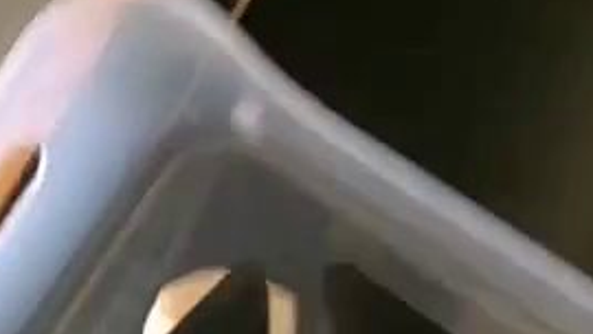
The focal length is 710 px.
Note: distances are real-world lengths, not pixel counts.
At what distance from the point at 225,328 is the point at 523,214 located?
0.437ft

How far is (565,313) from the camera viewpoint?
0.186 m

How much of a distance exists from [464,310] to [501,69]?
67 mm

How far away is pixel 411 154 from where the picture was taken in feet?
0.655

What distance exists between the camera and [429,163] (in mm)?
199

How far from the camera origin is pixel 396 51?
0.674ft

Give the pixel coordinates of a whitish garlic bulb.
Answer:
[183,313]

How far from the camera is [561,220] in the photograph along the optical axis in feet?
0.631

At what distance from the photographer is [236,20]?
0.688 feet

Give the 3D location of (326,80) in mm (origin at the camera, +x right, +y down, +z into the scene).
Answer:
(8, -25, 206)

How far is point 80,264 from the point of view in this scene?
0.181 meters

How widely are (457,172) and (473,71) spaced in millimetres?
29

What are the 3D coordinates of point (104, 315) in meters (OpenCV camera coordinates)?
(-0.051, 0.039, 0.183)

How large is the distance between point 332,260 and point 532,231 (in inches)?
2.08

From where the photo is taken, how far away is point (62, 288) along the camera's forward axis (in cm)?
18.2
